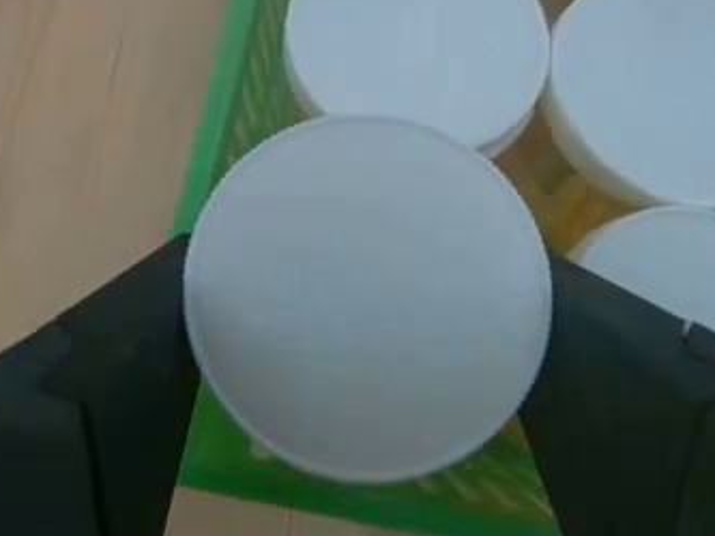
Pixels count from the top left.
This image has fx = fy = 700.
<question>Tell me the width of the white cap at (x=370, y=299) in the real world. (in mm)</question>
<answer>Around 45 millimeters, I'd say.</answer>
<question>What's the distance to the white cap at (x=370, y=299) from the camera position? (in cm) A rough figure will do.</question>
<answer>Roughly 9 centimeters.</answer>
